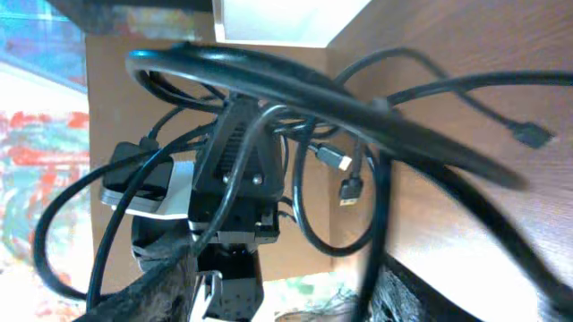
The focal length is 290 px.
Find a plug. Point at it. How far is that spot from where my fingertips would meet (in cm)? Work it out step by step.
Where the fingertips would meet: at (283, 266), depth ≈ 9.5 cm
Plug: at (528, 132), depth ≈ 35.3 cm
Forward = object depth - fingertip depth = 35.3 - 9.5 = 25.8 cm
Right of the fingertips ≈ 30.0 cm
Down from the fingertips ≈ -6.8 cm
Straight-line distance = √(forward² + right² + down²) = √(25.8² + 30.0² + (-6.8)²) = 40.1 cm
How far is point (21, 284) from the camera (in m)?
2.326
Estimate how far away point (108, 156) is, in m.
0.893
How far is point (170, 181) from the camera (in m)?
0.233
